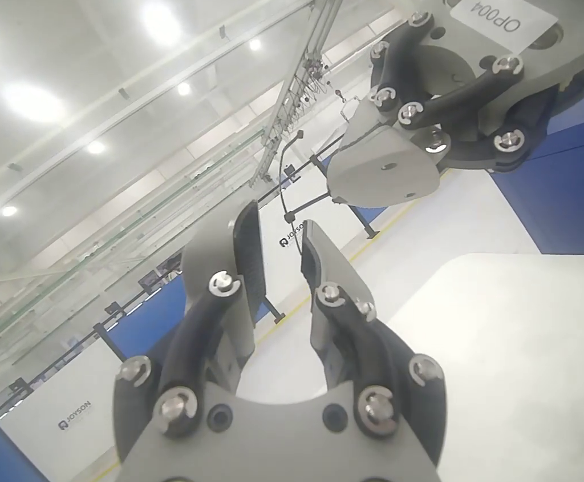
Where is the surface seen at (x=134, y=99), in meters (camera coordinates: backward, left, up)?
(-3.876, 2.382, 2.127)

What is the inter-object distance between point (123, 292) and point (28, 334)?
1.756 metres

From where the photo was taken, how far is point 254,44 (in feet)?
15.051

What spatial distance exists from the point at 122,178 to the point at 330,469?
19.644 ft

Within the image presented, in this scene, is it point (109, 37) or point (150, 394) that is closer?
point (150, 394)

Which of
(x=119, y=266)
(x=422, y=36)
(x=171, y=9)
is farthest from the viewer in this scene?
(x=119, y=266)

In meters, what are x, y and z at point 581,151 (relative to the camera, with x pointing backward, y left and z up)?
(-0.333, -0.379, 0.116)

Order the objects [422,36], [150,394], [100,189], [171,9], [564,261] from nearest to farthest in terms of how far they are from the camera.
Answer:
[150,394], [422,36], [564,261], [171,9], [100,189]

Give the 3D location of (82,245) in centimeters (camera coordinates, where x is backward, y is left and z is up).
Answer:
(-517.1, 414.5, -10.4)

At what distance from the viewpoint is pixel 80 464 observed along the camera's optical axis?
8.651ft

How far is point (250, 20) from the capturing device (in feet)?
13.350

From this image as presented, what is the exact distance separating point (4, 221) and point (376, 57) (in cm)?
617.3

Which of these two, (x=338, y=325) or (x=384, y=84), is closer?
(x=338, y=325)

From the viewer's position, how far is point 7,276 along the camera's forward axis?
437.3 centimetres

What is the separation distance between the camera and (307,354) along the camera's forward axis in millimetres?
2127

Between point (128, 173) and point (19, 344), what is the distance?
11.767 feet

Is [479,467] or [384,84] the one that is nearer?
[384,84]

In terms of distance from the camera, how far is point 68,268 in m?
5.124

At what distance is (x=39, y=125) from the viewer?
343.5 cm

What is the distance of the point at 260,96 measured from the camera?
5.573m

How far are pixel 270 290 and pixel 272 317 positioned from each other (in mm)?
310

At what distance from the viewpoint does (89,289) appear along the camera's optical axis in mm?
5165

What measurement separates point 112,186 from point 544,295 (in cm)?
602.7
